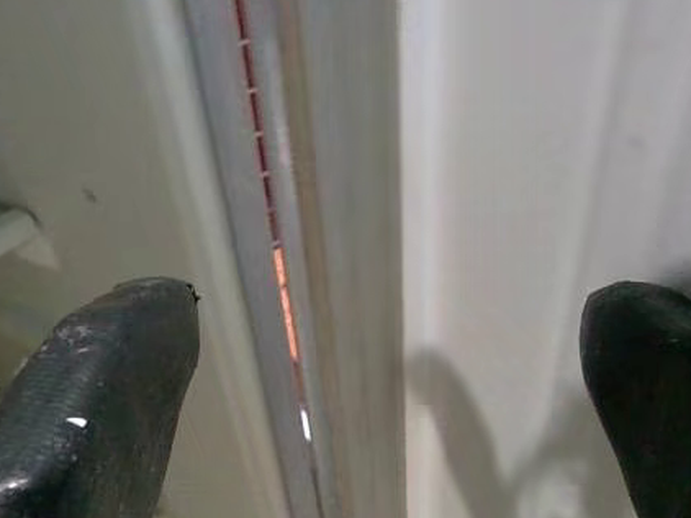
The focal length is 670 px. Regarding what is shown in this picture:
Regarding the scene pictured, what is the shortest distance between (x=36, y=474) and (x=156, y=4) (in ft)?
0.44

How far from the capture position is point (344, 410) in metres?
0.24

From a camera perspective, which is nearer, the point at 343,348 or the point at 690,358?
the point at 690,358

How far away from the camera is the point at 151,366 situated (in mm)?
78

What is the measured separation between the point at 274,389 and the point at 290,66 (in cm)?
13.7

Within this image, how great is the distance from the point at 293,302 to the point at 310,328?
1.2 cm

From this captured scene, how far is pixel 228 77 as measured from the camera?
17.0 cm

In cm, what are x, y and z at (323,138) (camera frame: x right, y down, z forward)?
(-0.6, -3.0, 17.0)

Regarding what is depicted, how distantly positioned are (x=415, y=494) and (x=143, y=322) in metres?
0.20

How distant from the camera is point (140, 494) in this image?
0.07m

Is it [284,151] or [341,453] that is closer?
[284,151]

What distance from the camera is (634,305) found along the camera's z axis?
8.6cm

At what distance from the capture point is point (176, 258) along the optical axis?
0.720ft

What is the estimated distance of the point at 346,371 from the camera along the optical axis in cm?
22.8

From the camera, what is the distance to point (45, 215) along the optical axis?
24.2cm

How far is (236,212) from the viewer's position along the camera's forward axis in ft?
0.66

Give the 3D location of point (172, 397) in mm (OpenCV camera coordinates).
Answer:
(-23, 19, 88)

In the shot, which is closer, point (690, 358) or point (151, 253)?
point (690, 358)

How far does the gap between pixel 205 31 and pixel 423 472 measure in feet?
0.55

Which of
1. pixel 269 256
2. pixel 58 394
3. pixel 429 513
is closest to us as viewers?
pixel 58 394

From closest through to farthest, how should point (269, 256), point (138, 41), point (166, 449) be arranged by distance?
point (166, 449), point (138, 41), point (269, 256)

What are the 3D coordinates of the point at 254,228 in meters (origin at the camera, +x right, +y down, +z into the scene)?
(-0.028, -0.009, 0.202)

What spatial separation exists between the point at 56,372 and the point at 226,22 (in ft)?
0.38
